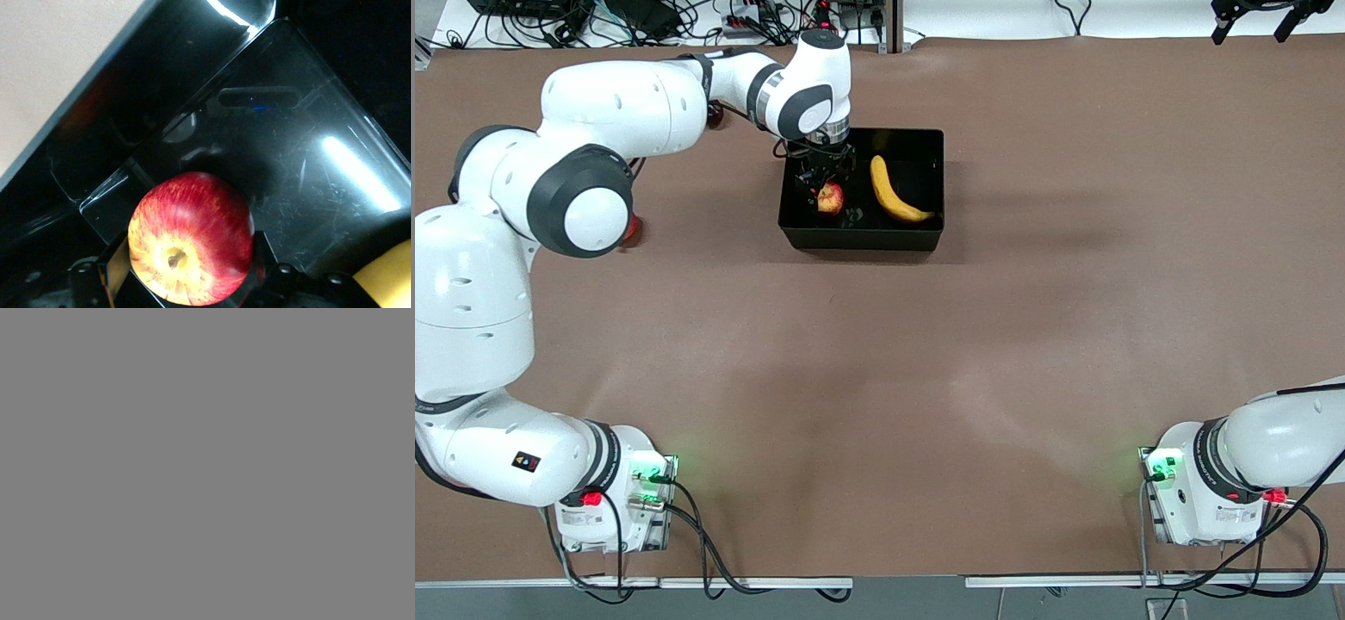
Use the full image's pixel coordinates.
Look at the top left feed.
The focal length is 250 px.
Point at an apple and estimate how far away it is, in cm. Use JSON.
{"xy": [189, 253], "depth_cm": 12.5}
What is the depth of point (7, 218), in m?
0.130
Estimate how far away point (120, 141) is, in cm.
15.0
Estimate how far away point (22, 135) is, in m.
0.213
